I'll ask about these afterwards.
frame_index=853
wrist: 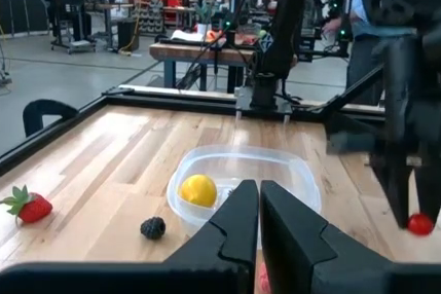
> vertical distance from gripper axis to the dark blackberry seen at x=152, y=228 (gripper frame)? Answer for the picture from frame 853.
0.156 m down
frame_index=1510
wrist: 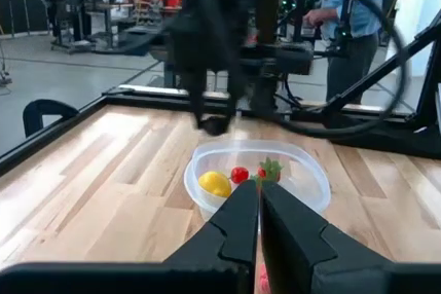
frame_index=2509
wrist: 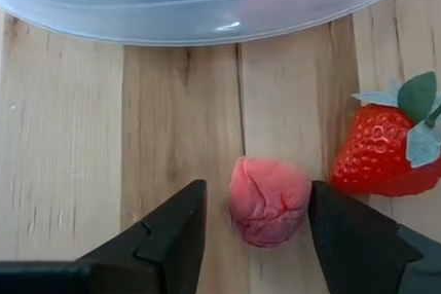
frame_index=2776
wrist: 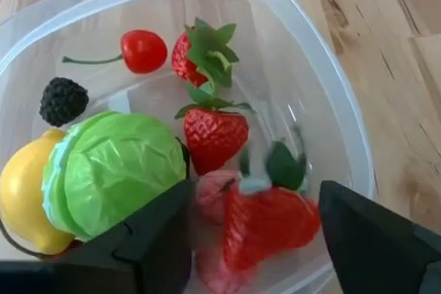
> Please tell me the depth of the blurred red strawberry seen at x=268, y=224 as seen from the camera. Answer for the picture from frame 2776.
0.126 m
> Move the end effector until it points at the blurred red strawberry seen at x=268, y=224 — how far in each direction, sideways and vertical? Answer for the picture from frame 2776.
0.003 m right and 0.018 m down
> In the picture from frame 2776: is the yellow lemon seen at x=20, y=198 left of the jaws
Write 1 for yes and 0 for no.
1
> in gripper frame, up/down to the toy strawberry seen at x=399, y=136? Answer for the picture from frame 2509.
0.023 m up
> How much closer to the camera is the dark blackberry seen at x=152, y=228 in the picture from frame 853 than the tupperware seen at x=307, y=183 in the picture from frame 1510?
0.126 m
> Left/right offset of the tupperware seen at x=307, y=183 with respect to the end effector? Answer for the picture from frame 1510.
0.096 m right
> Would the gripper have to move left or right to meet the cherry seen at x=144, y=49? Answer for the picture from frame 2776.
left
